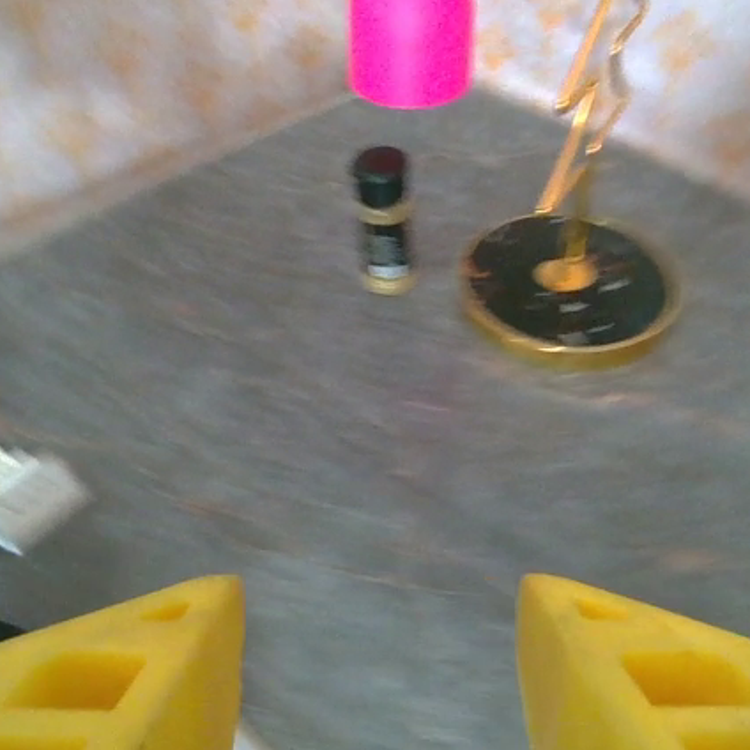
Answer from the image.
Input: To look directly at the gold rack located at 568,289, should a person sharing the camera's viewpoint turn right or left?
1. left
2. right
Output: 2
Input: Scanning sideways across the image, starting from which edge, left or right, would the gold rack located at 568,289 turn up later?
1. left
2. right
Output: 1
